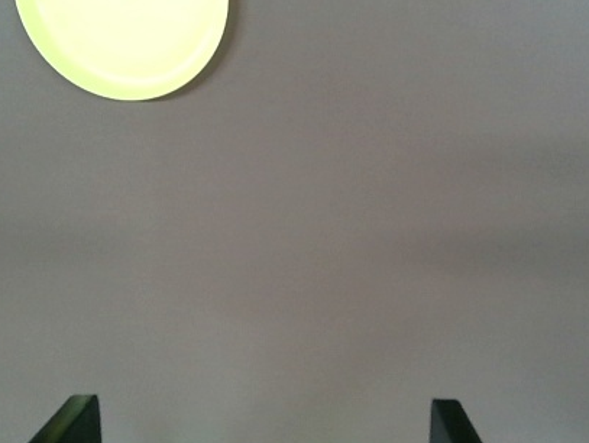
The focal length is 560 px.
Query: For this image, determine the depth of the spot at pixel (280, 314).
Result: The spot at pixel (280, 314) sits about 61.7 cm away.
Query: Quick one: depth of the spot at pixel (90, 31)?
Result: Roughly 50.7 cm from the viewpoint.
Query: From the camera's viewpoint, is the spot at pixel (226, 126) closer in than the spot at pixel (527, 372)? Answer yes or no.
Result: Yes.
Query: What's the spatial distance between the spot at pixel (566, 141) and the spot at pixel (462, 423)?
Result: 48.1 cm or so.
Query: Give an estimate of the distance between the spot at pixel (90, 31) and the spot at pixel (280, 314).
Result: Somewhere around 34.1 cm.
Query: So how much further back is the spot at pixel (566, 141) than the spot at pixel (462, 423), then?
Result: That's about 40.5 cm.
Query: In this picture, how far from the camera is the spot at pixel (440, 353)?
Result: 63.2 cm, roughly.
Query: Now find how far the spot at pixel (440, 353) is from the spot at pixel (226, 126).
Result: 34.6 cm or so.
